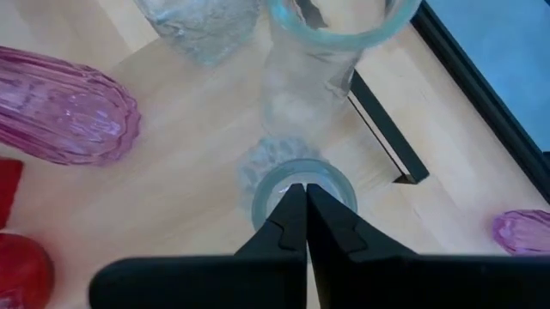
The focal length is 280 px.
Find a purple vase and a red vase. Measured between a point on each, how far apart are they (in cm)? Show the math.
Purple vase: pixel (70, 115), depth ≈ 16.2 cm
Red vase: pixel (26, 264), depth ≈ 17.9 cm
Offset in the image plane ≈ 10.3 cm
Depth offset = 17.9 − 16.2 = 1.7 cm
Straight-line distance = √(offset in the image plane² + depth offset²) = √(10.3² + 1.7²) = 10.4 cm
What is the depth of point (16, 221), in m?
0.203
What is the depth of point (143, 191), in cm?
21.0
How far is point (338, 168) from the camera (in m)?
0.218
